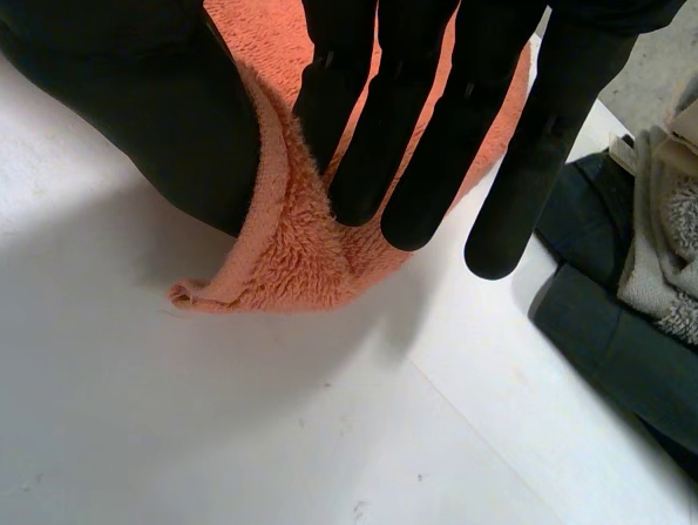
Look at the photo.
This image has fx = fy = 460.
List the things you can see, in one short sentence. I can see a black robotic hand, an orange cloth, a white surface, and some dark and beige fabric.
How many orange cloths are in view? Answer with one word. One
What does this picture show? A black robotic hand is gripping a fluffy orange cloth over a white surface, with dark and beige fabric items off to the right.
Report the depth value at the point near <635, 350>. (in m) Leave out the unit. 0.199
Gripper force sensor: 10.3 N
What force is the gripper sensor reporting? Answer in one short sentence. The gripper force sensor reads 10.3 N.
